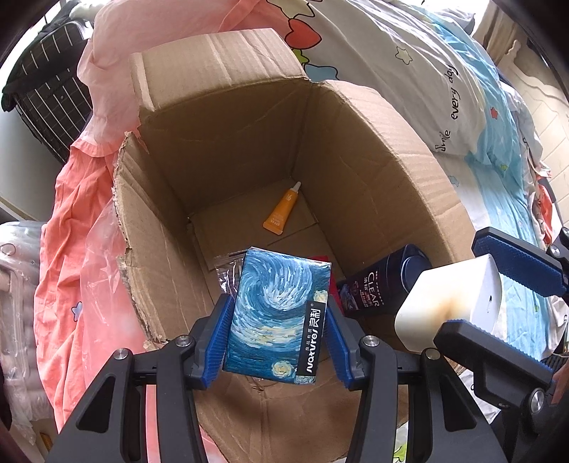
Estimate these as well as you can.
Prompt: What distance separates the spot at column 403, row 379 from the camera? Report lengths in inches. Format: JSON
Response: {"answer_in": 2.4}

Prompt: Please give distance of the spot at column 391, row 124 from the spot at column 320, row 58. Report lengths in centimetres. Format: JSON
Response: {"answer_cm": 16.0}

